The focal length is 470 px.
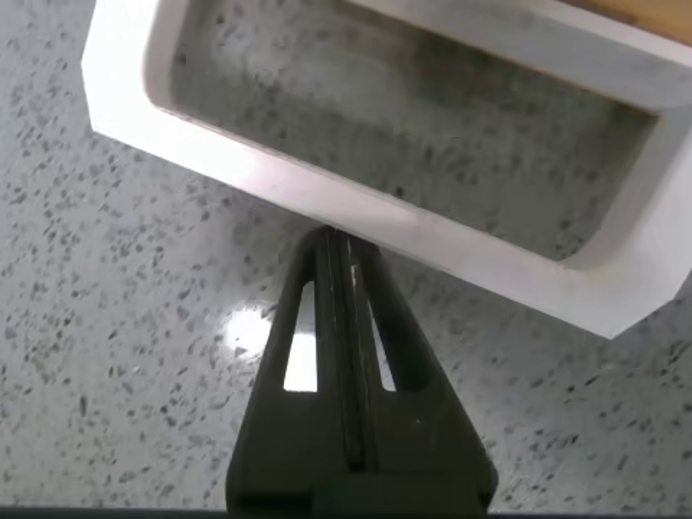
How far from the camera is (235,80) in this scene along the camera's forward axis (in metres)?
0.144

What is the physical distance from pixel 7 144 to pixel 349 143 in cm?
11.8

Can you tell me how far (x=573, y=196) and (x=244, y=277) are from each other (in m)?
0.104

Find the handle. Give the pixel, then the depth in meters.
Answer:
[271, 159], 0.120 meters

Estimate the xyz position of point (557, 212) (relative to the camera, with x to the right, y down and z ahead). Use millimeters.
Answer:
(63, -14, 147)

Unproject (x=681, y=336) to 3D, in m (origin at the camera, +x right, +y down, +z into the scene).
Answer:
(0.101, 0.024, 0.152)

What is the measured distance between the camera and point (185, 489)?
0.168m

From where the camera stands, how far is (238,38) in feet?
0.466

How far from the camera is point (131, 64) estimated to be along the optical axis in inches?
4.89

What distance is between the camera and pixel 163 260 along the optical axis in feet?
0.506

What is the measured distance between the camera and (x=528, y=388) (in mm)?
157

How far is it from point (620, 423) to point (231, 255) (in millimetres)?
136

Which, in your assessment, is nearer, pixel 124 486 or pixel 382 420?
pixel 382 420

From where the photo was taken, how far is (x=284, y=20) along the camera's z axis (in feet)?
0.461

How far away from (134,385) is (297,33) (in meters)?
0.132

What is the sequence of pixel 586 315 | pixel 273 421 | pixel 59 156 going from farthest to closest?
1. pixel 59 156
2. pixel 586 315
3. pixel 273 421

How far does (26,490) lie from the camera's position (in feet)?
0.564
